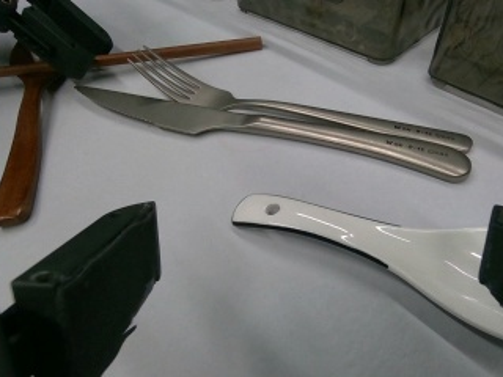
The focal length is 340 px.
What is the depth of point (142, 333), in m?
0.12
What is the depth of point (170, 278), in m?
0.14
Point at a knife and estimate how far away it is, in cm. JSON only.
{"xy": [436, 161], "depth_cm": 15.7}
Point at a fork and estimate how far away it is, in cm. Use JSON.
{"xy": [181, 87], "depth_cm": 21.2}
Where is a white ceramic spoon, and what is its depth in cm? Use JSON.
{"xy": [431, 256], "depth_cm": 12.7}
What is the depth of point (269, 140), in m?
0.18
